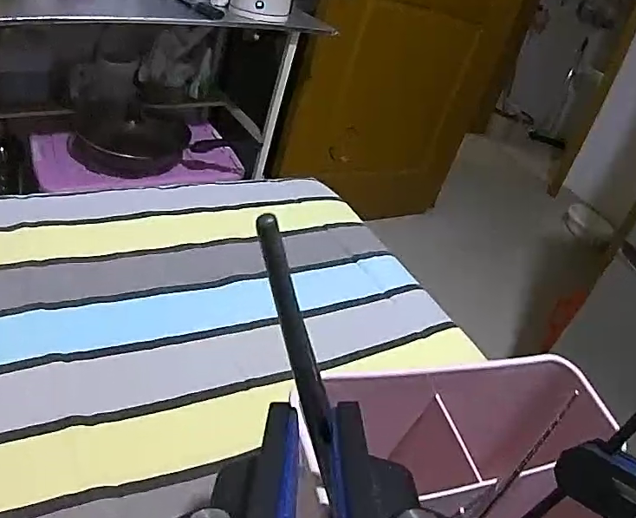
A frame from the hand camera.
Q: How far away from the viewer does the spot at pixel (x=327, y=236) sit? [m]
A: 0.52 metres.
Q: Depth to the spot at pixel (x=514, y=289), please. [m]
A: 1.91 metres.
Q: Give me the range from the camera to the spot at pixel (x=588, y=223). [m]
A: 2.50 metres.
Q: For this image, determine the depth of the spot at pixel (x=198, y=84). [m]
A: 1.46 metres.
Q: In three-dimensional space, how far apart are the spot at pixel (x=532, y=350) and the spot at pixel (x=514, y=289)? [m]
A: 0.33 metres.
